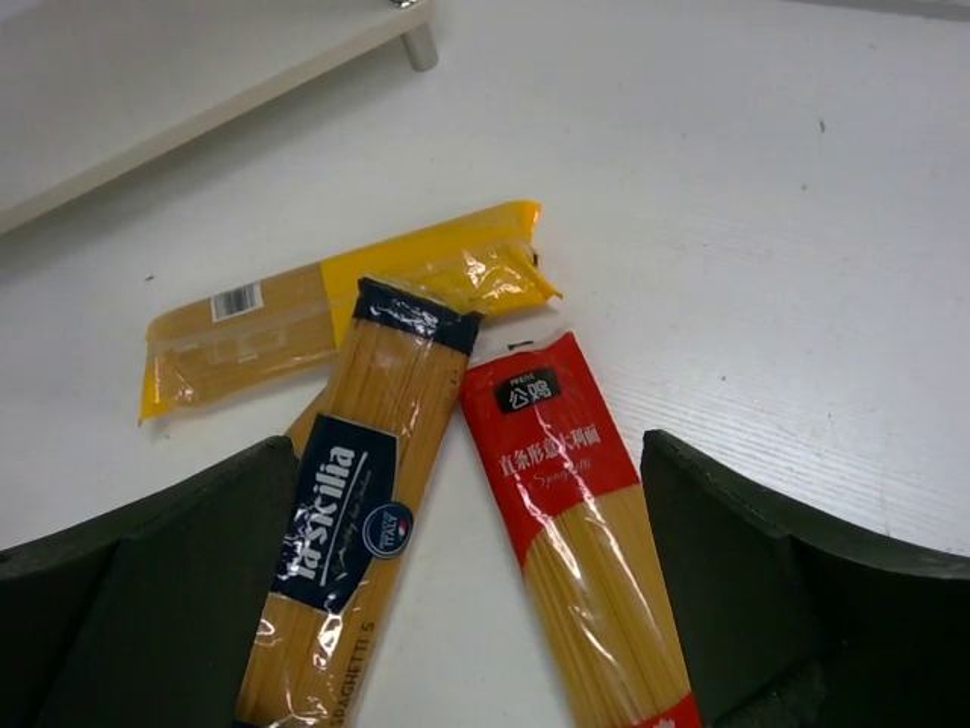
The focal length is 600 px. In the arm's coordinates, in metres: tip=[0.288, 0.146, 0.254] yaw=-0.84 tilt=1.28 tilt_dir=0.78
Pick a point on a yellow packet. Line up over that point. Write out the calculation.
Yellow packet: pixel (267, 329)
Spot straight below the gripper: (537, 543)
Gap right in the picture ≈ -0.178 m
Gap up in the picture ≈ 0.142 m
Picture right, in the arm's axes = (cos(yaw), sin(yaw)) = (cos(-0.84), sin(-0.84)) = (0.667, -0.745)
Picture up, in the arm's axes = (-sin(yaw), cos(yaw)) = (0.745, 0.667)
Move = gap right × picture right + gap up × picture up = -0.178 × (0.667, -0.745) + 0.142 × (0.745, 0.667) = (-0.013, 0.227) m
Goal = tip + move = (0.288, 0.146) + (-0.013, 0.227) = (0.275, 0.373) m
Length of the move = √((-0.013)² + 0.227²) = 0.227 m
Lined up to begin with (within 0.02 m)? 0.227 ≥ 0.02, so no
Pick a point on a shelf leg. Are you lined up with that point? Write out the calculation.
Shelf leg: pixel (419, 41)
Spot straight below the gripper: (537, 543)
Gap right in the picture ≈ -0.081 m
Gap up in the picture ≈ 0.394 m
Picture right, in the arm's axes = (cos(yaw), sin(yaw)) = (cos(-0.84), sin(-0.84)) = (0.667, -0.745)
Picture up, in the arm's axes = (-sin(yaw), cos(yaw)) = (0.745, 0.667)
Move = gap right × picture right + gap up × picture up = -0.081 × (0.667, -0.745) + 0.394 × (0.745, 0.667) = (0.240, 0.323) m
Goal = tip + move = (0.288, 0.146) + (0.240, 0.323) = (0.528, 0.469) m
Length of the move = √(0.240² + 0.323²) = 0.402 m
Lined up (within 0.02 m)? 0.402 ≥ 0.02, so no
